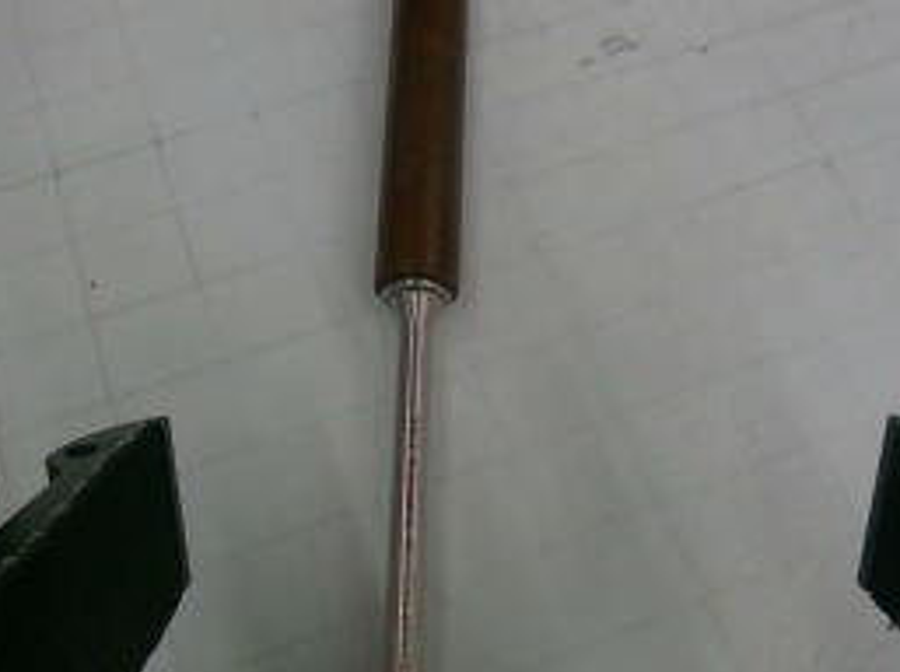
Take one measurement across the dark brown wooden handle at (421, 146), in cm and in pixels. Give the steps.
Actual size ≈ 1.6 cm
Endpoints: (387, 145), (461, 148)
Size in the image = √((461 − 387)² + (148 − 145)²) = 74 px
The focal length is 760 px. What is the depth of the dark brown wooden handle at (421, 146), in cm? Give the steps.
Depth = focal length × actual size ÷ size in the image = 760 × 1.6 ÷ 74 = 16.4 cm
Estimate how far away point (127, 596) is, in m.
0.084
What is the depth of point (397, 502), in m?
0.147
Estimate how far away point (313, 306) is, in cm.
16.2
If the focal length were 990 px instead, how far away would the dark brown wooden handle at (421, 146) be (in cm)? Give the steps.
Depth = focal length × actual size ÷ size in the image = 990 × 1.6 ÷ 74 = 21.4 cm
